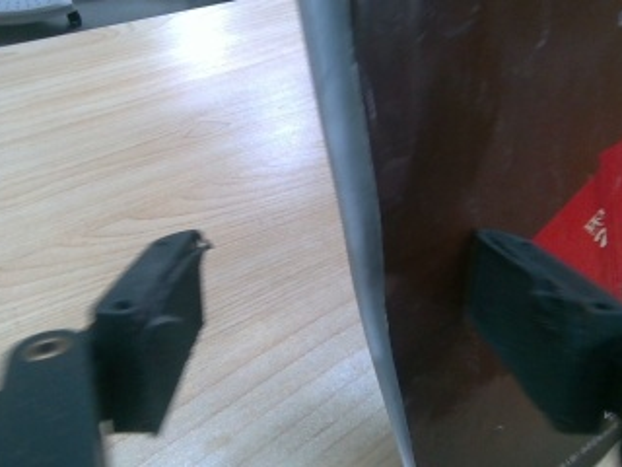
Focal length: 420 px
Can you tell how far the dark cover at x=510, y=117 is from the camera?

That's 107 millimeters.

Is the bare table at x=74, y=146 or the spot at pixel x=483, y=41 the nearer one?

Closer: the spot at pixel x=483, y=41

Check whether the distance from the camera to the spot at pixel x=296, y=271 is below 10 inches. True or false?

true

